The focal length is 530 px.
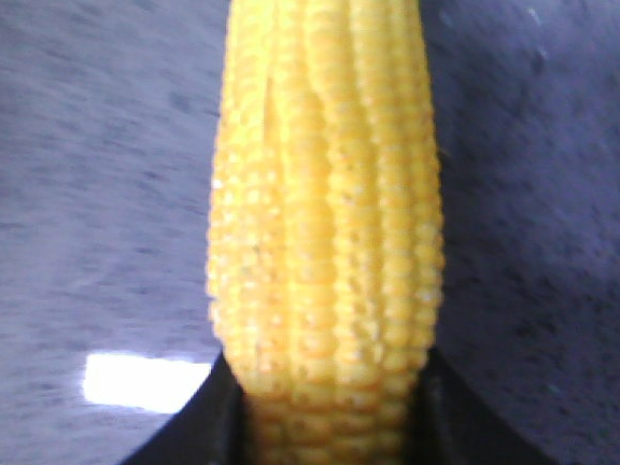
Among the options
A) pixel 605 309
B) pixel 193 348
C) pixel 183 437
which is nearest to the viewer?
pixel 183 437

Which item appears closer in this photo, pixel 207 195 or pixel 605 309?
pixel 605 309

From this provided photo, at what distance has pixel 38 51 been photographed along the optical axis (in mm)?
188

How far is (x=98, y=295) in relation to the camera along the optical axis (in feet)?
0.580

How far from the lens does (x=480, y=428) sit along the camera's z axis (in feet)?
0.256

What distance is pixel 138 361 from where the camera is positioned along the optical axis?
0.172m

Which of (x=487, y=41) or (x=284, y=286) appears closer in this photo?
(x=284, y=286)

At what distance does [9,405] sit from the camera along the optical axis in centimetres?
18.1

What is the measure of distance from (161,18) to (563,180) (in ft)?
0.447

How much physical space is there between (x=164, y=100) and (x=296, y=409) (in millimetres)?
125

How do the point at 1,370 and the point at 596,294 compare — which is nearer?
the point at 596,294

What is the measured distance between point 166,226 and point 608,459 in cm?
14.4

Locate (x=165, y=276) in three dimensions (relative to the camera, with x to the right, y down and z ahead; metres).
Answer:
(-0.047, 0.014, 0.172)

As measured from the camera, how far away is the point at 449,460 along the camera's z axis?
0.070 metres

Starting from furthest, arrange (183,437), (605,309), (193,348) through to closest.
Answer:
(193,348) → (605,309) → (183,437)

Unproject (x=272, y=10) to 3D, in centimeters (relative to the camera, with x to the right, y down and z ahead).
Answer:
(-0.7, -4.0, 9.6)

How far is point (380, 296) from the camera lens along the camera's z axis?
0.281 feet

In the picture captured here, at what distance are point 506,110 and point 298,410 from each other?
109 mm

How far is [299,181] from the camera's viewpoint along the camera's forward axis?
0.087 meters

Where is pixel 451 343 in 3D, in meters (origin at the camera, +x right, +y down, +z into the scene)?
(0.041, 0.032, 0.151)

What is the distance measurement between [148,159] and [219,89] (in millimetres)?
33

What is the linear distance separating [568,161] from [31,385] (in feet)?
0.602

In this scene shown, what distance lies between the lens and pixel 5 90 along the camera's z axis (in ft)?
0.623
